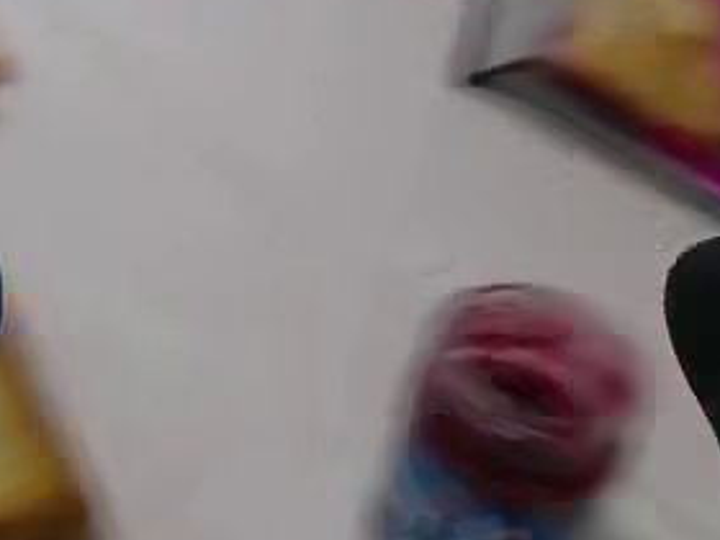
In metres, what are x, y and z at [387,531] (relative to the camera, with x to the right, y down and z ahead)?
(0.007, 0.075, 0.301)

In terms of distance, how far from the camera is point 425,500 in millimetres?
273

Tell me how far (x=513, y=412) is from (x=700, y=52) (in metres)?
0.273

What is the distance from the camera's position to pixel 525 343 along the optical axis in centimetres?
27.1

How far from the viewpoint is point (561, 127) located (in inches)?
20.99

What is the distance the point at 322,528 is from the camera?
31.1cm

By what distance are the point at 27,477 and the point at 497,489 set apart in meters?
0.129

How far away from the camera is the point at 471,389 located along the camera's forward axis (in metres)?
0.259

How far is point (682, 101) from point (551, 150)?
0.216ft

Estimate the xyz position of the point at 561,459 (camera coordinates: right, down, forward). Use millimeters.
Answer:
(48, 45, 254)

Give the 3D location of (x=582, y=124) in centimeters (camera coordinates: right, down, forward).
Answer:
(11.4, -7.6, 53.6)

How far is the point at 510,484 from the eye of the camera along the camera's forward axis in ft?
0.844

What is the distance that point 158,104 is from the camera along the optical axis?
1.601 feet

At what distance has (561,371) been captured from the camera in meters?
0.264

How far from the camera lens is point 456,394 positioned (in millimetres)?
258
